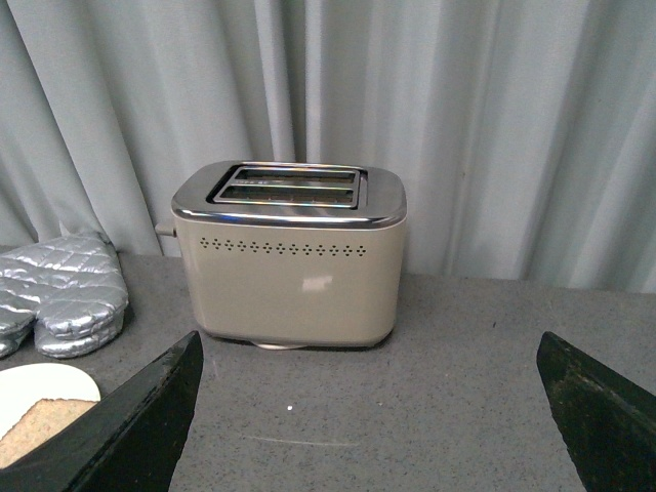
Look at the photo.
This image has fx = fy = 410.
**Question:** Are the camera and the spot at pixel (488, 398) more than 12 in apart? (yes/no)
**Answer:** yes

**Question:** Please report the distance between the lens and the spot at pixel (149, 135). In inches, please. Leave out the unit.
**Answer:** 24.0

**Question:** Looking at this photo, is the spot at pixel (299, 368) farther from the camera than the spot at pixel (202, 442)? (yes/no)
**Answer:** yes

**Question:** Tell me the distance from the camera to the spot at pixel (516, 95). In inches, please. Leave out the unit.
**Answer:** 20.0

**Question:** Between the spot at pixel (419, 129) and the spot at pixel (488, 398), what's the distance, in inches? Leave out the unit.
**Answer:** 13.3

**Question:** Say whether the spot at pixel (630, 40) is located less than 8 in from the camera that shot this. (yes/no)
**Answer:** no

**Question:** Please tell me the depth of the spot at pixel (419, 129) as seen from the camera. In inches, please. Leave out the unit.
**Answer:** 21.2

